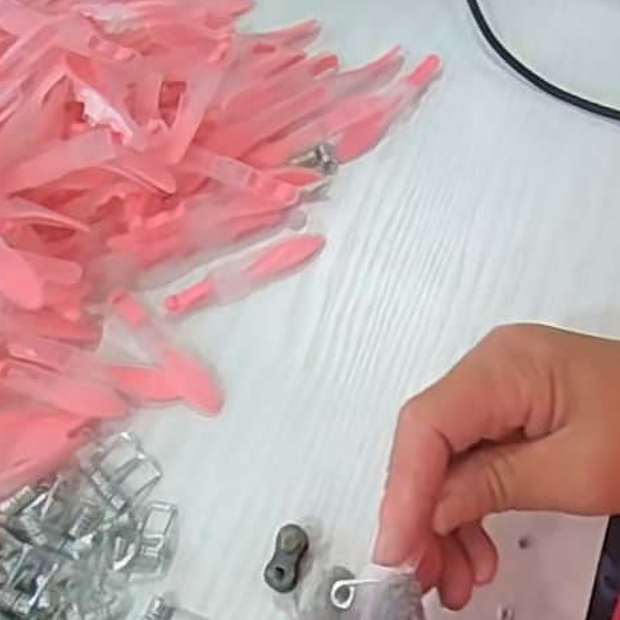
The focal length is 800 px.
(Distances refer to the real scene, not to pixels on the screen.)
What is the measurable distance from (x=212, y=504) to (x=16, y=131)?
7.87 inches

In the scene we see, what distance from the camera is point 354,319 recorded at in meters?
0.365

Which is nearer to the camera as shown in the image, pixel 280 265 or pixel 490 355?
pixel 490 355

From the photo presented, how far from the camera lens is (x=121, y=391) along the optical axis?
0.369 metres

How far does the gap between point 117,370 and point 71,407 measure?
0.078 ft

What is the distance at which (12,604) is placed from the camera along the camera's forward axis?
1.075 feet

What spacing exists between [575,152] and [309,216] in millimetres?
138

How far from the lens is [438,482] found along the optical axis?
23.9 centimetres

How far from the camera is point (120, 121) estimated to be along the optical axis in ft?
1.208

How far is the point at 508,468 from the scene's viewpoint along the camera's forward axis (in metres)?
0.250

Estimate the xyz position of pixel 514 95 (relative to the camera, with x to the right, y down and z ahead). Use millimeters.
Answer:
(108, -114, 405)

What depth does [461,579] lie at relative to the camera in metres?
0.260

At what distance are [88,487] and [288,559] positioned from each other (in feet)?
0.308

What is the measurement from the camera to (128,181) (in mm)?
382

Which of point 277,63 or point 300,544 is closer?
point 300,544

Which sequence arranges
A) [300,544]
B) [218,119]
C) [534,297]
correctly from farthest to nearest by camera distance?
[218,119] → [534,297] → [300,544]

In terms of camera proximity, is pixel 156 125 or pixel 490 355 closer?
pixel 490 355

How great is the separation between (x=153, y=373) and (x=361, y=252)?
10.9cm

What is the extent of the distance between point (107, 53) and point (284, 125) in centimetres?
9.2

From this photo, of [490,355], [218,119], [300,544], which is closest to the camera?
[490,355]

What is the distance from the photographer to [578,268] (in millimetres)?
353

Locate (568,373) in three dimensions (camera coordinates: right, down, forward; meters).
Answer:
(0.080, 0.019, 0.241)

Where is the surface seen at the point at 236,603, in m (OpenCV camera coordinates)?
(-0.027, 0.112, 0.326)
